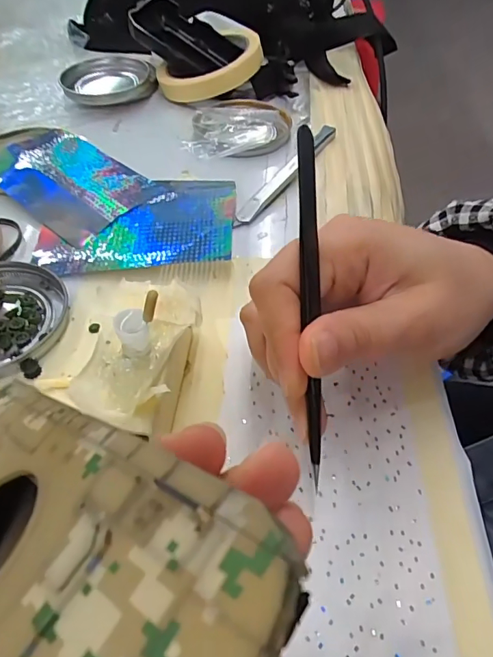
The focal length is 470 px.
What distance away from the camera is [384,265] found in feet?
0.60

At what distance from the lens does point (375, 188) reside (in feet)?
1.09

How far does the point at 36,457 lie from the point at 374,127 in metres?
0.39

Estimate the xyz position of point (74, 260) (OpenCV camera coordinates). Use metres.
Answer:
(-0.104, -0.041, 0.285)

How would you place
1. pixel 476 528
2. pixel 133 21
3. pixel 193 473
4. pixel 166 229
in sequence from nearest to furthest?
pixel 193 473 < pixel 476 528 < pixel 166 229 < pixel 133 21

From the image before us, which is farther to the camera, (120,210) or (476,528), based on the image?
(120,210)

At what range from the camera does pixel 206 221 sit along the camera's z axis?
297 millimetres

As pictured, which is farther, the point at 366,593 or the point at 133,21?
the point at 133,21

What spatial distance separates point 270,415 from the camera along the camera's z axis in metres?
0.22

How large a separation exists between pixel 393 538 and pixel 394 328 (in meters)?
0.08

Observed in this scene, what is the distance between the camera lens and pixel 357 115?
0.40m

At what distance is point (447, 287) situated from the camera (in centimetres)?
18.1

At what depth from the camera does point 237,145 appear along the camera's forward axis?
36.3 centimetres

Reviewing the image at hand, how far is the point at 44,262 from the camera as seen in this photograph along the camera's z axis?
287 mm

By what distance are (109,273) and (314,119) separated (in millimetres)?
231

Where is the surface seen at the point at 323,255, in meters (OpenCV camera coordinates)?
(0.029, -0.028, 0.180)

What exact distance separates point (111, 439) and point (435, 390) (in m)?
0.19

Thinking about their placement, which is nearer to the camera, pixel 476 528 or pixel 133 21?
pixel 476 528

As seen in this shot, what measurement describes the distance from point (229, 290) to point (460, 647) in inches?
7.49

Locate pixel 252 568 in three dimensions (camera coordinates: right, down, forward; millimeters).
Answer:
(1, 23, 45)

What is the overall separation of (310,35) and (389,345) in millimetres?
407

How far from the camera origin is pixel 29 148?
35.2 cm

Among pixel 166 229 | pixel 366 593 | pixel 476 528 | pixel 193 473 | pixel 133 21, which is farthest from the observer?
pixel 133 21
